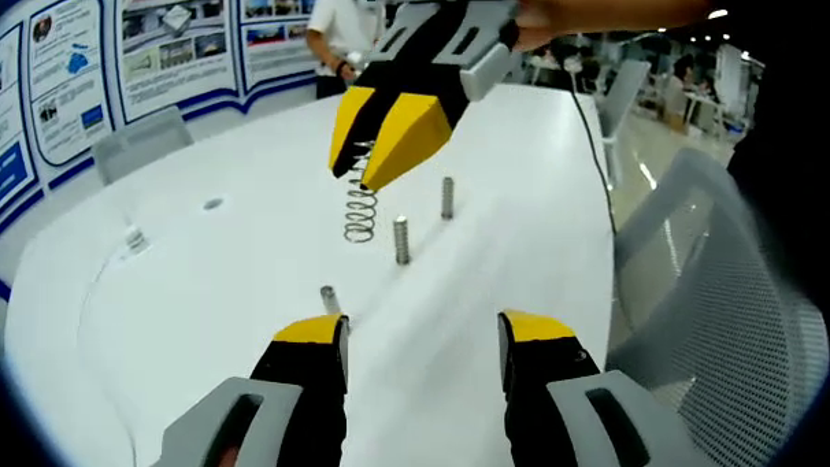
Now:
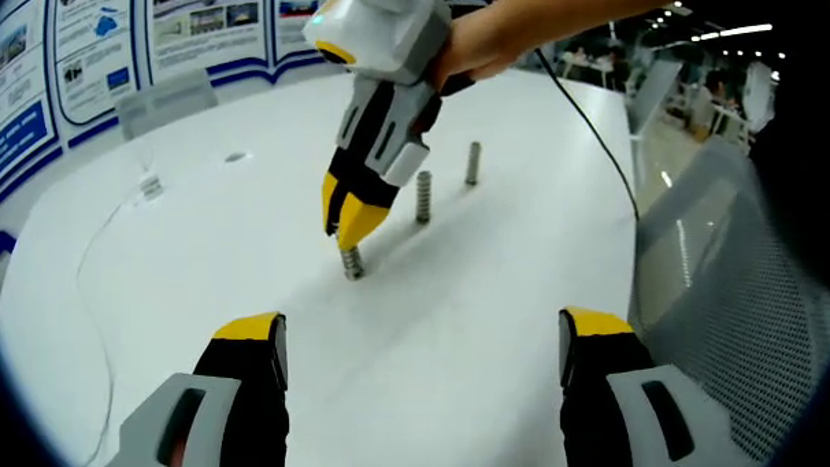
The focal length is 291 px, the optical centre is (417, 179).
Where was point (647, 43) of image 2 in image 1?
[614, 38]
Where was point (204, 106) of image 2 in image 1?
[179, 144]
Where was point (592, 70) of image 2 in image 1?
[561, 72]
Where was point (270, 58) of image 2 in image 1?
[240, 87]
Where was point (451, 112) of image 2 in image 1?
hidden
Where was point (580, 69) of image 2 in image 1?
[548, 71]
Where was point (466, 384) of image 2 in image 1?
[461, 415]
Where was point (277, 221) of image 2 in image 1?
[263, 271]
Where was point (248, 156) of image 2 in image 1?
[226, 201]
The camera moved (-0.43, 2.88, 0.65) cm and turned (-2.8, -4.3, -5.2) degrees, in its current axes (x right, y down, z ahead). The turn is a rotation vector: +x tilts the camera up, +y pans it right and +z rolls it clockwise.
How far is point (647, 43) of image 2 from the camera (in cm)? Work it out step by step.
In image 1: (614, 38)
Lens distortion: too large to triangulate
Depth by eye ≈ 344.7 cm
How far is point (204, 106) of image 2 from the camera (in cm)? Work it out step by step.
In image 1: (179, 144)
Lens distortion: too large to triangulate
Depth by eye ≈ 89.0 cm
